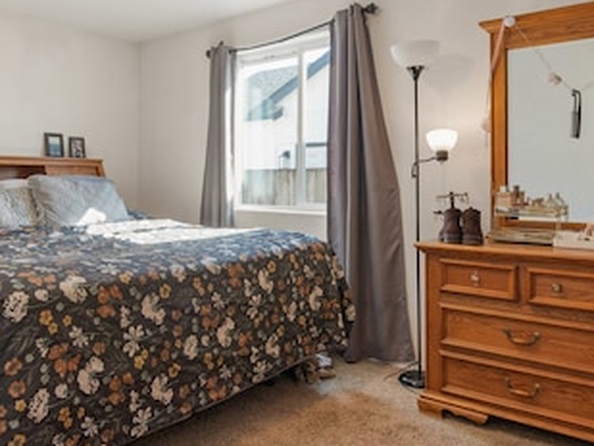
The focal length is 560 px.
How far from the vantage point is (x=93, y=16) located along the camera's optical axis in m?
3.82

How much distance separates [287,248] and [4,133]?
2.37 m

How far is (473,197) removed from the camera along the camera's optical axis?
3.16m

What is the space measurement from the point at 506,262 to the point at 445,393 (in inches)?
25.3

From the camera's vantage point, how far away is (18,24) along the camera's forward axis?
3.71 metres

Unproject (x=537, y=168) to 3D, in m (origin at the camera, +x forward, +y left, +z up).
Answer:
(2.89, -1.14, 0.28)

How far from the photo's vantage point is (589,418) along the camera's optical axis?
2318 mm

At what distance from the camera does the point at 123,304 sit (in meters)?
1.88

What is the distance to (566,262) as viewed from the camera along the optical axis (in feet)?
7.63

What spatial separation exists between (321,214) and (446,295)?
1365mm

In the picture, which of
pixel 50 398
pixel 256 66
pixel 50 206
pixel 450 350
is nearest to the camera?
pixel 50 398

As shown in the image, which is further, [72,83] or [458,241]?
[72,83]

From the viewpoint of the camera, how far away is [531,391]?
2413 mm

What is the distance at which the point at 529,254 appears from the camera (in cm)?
237

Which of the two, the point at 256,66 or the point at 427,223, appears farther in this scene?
the point at 256,66

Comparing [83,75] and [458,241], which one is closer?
[458,241]

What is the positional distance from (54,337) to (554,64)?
254 centimetres

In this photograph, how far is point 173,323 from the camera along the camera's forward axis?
2059 mm

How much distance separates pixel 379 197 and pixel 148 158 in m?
2.21

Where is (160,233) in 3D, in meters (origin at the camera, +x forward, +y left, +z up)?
(2.96, 0.75, -0.05)

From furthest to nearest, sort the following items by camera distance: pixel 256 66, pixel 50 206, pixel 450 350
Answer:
1. pixel 256 66
2. pixel 50 206
3. pixel 450 350

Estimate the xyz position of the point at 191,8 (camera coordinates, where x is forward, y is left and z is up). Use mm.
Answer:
(3772, 755, 1527)

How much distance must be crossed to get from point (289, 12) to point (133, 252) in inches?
88.7
